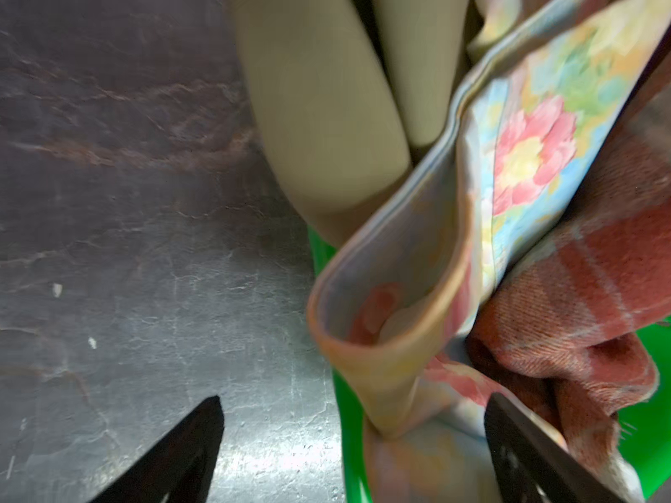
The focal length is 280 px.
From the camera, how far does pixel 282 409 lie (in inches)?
7.15

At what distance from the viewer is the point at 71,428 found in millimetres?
149

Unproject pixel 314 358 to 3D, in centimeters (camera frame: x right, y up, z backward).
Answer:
(-1.3, -6.6, -18.9)

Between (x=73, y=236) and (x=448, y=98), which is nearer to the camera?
(x=448, y=98)

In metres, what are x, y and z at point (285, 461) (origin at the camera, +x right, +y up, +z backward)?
(-0.031, -0.124, -0.182)

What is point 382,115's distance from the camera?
0.200 feet

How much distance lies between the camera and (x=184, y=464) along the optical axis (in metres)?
0.078

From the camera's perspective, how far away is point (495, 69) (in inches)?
3.29

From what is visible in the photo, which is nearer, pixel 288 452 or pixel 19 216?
pixel 19 216

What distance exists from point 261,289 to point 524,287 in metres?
0.148

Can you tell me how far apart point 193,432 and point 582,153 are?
0.171 m

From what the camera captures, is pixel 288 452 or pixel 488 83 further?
pixel 288 452

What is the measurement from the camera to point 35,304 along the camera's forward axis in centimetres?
14.6

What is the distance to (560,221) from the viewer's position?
0.137m

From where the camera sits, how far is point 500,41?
82 millimetres

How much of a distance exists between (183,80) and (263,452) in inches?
8.33

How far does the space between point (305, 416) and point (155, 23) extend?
23.5 centimetres
